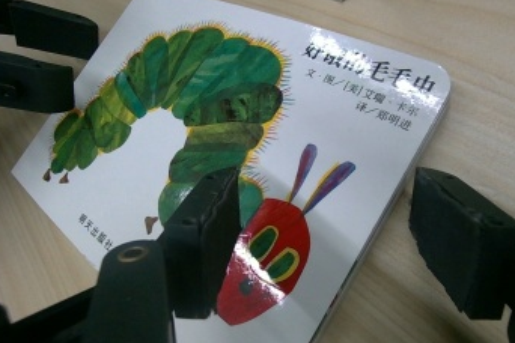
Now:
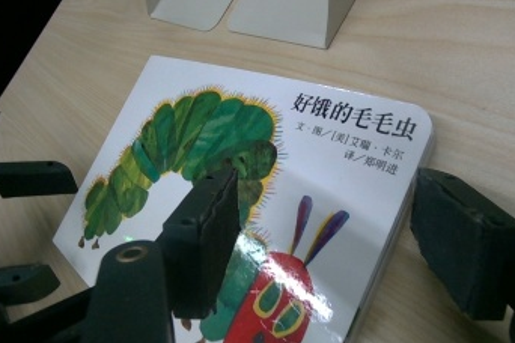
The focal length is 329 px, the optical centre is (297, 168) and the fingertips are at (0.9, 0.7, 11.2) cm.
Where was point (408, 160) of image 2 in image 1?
[423, 117]
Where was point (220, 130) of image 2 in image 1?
[220, 69]
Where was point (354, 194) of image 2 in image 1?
[362, 147]
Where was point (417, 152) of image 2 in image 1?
[433, 111]
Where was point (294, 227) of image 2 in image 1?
[295, 175]
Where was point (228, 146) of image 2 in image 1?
[227, 87]
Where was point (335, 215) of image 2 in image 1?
[340, 166]
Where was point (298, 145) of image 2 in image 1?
[307, 91]
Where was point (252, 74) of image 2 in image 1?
[260, 14]
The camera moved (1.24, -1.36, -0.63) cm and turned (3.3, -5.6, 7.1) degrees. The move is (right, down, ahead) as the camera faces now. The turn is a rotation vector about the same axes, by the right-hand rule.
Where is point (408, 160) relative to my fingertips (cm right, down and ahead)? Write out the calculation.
Same point in image 1: (423, 117)
Lens distortion: small
Corrected for the turn = (423, 117) rotated by (-3.3, 5.6, -7.1) degrees = (454, 117)
Disparity in x = 454 - 408 = 46 px
Pixels from centre = 454 - 297 = 157 px
Depth = (focal length × move right - pixels from centre × move ahead) / disparity = (329 × 1.24 - 157 × (-0.63)) / 46 = (407.96 - (-98.91)) / 46 = 506.87 / 46 = 11.0 cm
Right of the camera = (x - centre x) × depth / focal length = (408 - 297) × 11.0 / 329 = 3.7 cm
Down from the camera = (y - centre y) × depth / focal length = (160 - 168) × 11.0 / 329 = -0.3 cm
Offset = (right, down, depth) - fingertips = (3.7, -0.3, 11.0) - (0.9, 0.7, 11.2) = (2.8, -1.0, -0.2) cm
Between the fingers? maybe
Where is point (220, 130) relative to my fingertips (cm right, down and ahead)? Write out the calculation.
Same point in image 1: (220, 69)
Lens distortion: small
Corrected for the turn = (220, 69) rotated by (-3.3, 5.6, -7.1) degrees = (244, 99)
Disparity in y = 99 - 130 = -31 px
Pixels from centre = 99 - 168 = -69 px
Depth = (focal length × move down - pixels from centre × move ahead) / disparity = (329 × (-1.36) - (-69) × (-0.63)) / (-31) = (-447.44 - 43.47) / (-31) = -490.91 / (-31) = 15.8 cm
Right of the camera = (x - centre x) × depth / focal length = (220 - 297) × 15.8 / 329 = -3.7 cm
Down from the camera = (y - centre y) × depth / focal length = (130 - 168) × 15.8 / 329 = -1.8 cm
Offset = (right, down, depth) - fingertips = (-3.7, -1.8, 15.8) - (0.9, 0.7, 11.2) = (-4.6, -2.5, 4.6) cm
Between the fingers? no
